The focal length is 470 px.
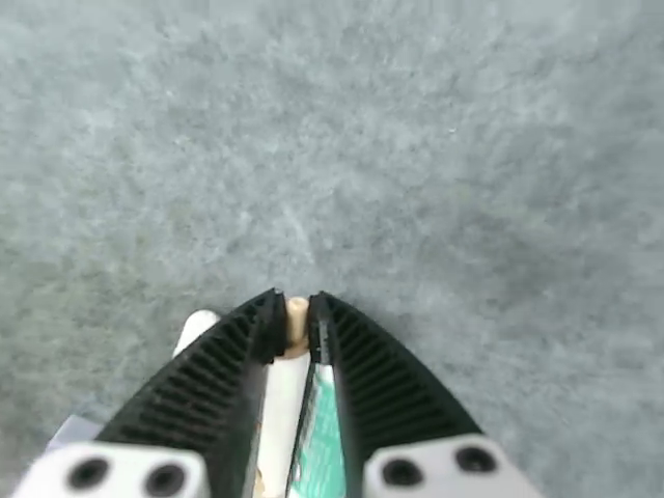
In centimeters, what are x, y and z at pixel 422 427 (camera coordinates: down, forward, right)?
(3.4, 8.7, 1.8)

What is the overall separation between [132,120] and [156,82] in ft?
0.040

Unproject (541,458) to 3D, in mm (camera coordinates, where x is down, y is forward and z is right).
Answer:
(74, 163, 74)

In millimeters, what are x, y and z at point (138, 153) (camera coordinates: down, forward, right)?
(-25, 127, -51)

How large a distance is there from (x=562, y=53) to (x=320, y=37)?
0.059 metres

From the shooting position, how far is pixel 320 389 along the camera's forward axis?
0.138 metres

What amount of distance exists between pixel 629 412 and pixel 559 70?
0.113 meters

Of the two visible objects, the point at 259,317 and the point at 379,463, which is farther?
the point at 259,317

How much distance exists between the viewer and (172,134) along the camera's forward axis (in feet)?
0.411

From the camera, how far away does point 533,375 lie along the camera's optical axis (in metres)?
0.150

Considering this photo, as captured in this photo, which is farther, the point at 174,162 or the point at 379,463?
the point at 174,162

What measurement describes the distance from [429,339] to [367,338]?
4.0 cm

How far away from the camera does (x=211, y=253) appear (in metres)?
0.138

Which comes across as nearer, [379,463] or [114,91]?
[379,463]

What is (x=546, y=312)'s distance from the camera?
5.58 inches

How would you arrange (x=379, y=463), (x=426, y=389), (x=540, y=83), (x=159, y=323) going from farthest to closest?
(x=159, y=323) → (x=540, y=83) → (x=426, y=389) → (x=379, y=463)

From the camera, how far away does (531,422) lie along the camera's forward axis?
15.7 centimetres

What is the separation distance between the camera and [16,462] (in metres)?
0.174

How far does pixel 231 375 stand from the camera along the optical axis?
3.93 inches

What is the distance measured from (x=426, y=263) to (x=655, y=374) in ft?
0.274

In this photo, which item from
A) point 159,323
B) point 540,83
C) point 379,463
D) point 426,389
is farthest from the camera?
point 159,323

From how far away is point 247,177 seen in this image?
12.9 cm

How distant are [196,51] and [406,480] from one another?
0.105 metres
